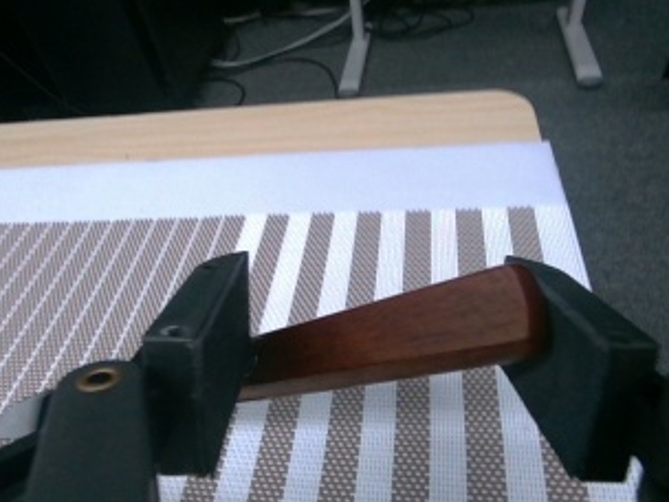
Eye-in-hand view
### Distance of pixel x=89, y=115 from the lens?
roughly 1.47 m

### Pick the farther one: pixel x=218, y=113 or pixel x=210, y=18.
pixel x=210, y=18

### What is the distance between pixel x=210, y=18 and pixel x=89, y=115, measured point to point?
roughly 0.58 m

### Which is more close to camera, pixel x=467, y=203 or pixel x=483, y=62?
pixel x=467, y=203

